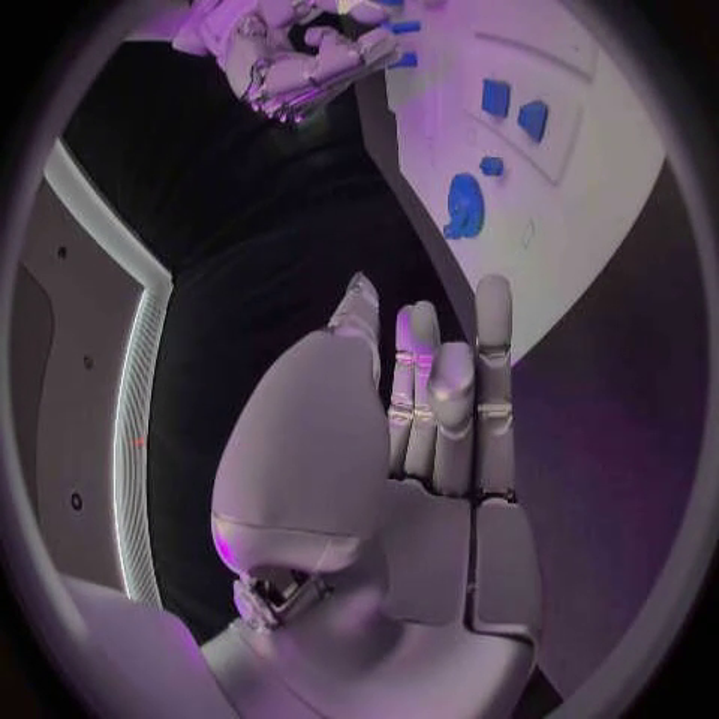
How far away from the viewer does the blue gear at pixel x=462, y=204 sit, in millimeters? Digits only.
173
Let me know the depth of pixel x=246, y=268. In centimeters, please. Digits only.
89.8
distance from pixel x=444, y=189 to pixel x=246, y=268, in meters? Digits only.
0.991
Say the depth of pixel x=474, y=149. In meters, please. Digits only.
0.137
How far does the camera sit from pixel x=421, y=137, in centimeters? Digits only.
21.0
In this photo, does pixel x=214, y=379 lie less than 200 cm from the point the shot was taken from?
yes
